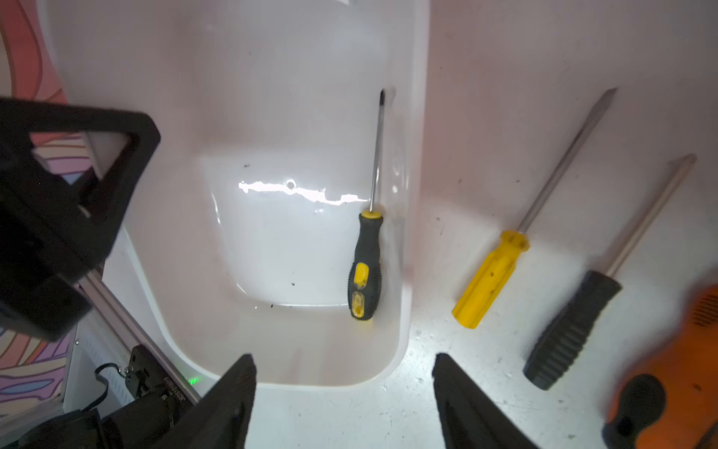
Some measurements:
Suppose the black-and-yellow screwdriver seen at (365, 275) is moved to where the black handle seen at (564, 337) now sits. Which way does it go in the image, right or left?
right
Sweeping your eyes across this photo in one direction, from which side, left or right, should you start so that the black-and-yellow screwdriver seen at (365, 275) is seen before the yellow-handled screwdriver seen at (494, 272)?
left
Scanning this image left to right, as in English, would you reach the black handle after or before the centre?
after
